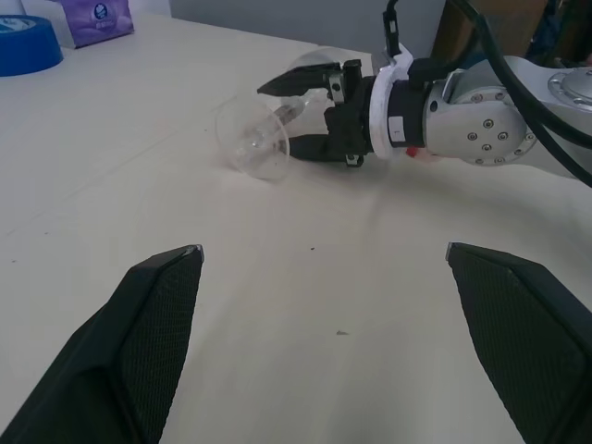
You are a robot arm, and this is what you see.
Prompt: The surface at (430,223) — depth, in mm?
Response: 264 millimeters

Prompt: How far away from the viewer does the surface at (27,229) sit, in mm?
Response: 244 millimeters

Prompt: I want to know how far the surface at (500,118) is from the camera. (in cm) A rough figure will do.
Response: 22 centimeters

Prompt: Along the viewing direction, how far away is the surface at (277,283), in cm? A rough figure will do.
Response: 22 centimeters

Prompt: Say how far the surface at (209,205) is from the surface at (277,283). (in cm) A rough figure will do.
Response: 9 centimeters

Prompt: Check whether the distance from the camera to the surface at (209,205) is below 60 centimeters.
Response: Yes

